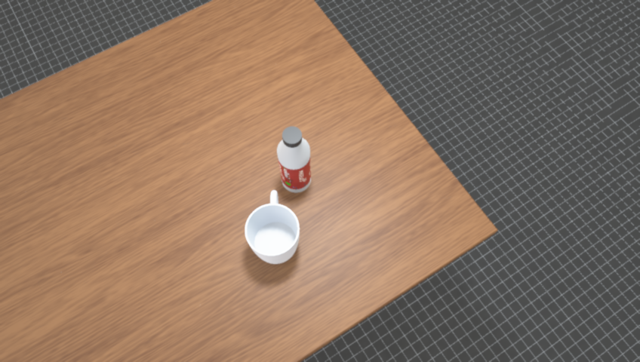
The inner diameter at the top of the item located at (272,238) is 8.2 cm.
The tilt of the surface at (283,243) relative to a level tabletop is 0 degrees.
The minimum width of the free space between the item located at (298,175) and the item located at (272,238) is 2.7 cm.
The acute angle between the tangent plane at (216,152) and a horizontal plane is 0 degrees.
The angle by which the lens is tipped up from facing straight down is 23 degrees.
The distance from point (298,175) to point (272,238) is 12.0 cm.
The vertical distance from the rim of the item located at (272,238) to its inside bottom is 7.3 cm.
